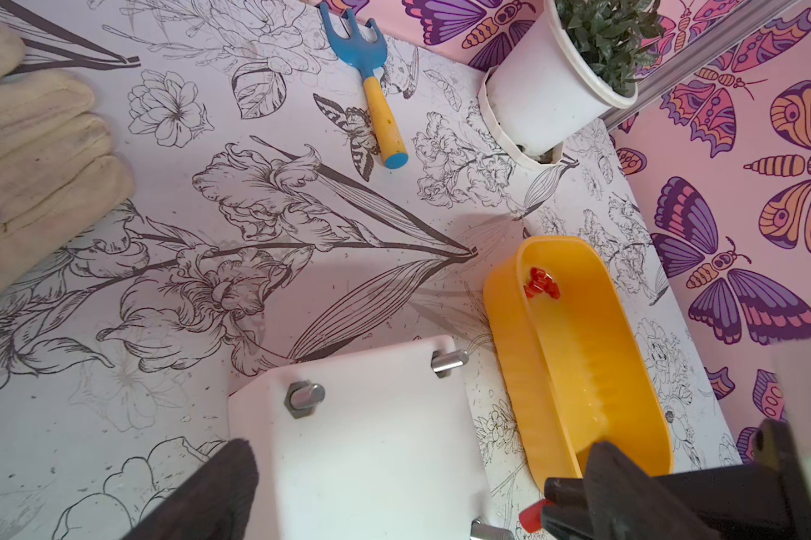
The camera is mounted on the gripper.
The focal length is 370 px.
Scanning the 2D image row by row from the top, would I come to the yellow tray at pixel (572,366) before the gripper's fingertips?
Yes.
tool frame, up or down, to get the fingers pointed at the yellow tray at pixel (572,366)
You'd move down.
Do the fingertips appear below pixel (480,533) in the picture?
No.
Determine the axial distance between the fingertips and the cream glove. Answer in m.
The cream glove: 0.148 m.
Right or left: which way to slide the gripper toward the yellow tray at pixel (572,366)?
Right, I think.
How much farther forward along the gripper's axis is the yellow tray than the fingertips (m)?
Roughly 0.276 m ahead of the tips.
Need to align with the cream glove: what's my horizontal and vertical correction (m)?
You'd go 0.234 m left and 0.028 m up.
